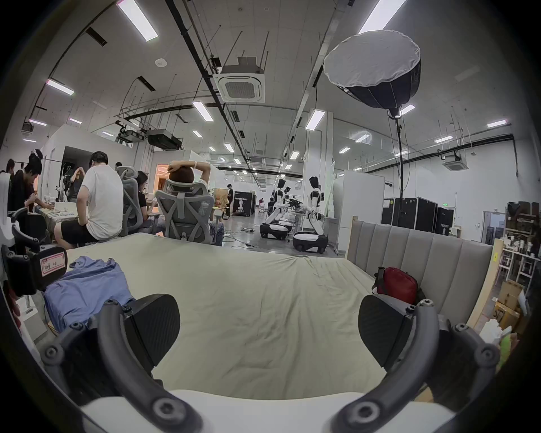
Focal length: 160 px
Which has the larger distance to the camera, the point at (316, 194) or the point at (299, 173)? point at (299, 173)
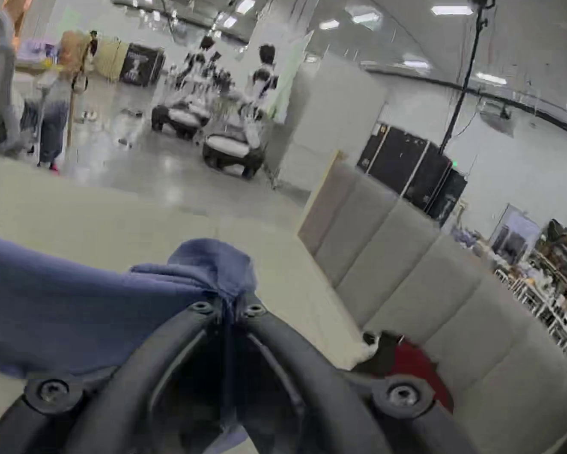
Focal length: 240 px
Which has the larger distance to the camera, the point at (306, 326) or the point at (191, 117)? point at (191, 117)
